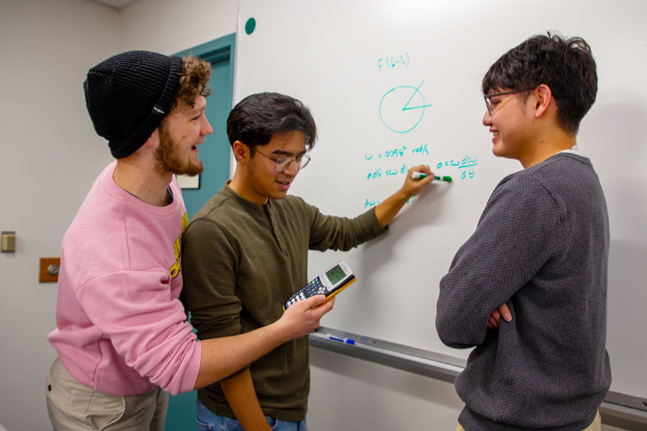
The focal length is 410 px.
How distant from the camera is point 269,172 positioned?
991 mm

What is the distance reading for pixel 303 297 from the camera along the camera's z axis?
37.0 inches

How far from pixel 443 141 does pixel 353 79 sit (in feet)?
1.17

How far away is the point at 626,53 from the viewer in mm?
828

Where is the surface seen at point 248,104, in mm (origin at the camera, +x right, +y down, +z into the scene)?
(-181, -270, 1000)

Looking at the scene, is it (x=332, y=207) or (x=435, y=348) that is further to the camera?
(x=332, y=207)

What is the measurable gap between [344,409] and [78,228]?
3.02 ft

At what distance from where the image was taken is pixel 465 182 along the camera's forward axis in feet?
3.37

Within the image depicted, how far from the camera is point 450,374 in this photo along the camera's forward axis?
3.36ft

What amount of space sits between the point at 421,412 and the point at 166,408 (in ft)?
2.24

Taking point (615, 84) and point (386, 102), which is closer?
point (615, 84)

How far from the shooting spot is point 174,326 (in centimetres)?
81

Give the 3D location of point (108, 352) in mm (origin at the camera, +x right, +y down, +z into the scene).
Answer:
(-456, 291, 876)

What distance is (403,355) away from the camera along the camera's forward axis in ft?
3.71

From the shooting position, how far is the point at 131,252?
0.79 m

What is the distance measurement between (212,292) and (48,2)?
2.09 meters

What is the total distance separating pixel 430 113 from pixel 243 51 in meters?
0.86

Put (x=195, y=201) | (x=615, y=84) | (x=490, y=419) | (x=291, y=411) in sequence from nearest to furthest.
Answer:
1. (x=490, y=419)
2. (x=615, y=84)
3. (x=291, y=411)
4. (x=195, y=201)

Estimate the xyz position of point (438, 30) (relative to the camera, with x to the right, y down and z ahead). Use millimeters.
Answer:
(295, -474, 1059)

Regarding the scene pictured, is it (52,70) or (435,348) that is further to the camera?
(52,70)

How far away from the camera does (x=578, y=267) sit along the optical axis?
2.14 ft

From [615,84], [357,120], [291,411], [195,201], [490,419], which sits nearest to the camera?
[490,419]

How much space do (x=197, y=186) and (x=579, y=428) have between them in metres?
1.67
